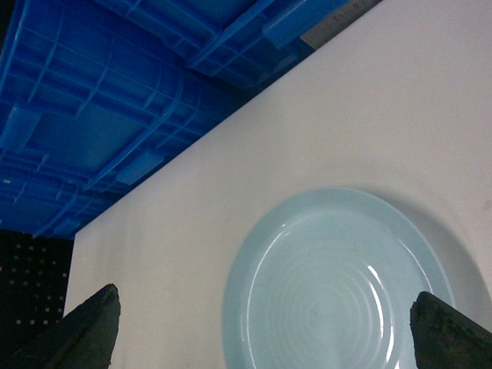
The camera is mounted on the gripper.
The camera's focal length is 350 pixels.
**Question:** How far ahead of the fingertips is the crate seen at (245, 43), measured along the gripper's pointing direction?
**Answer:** 31.5 centimetres.

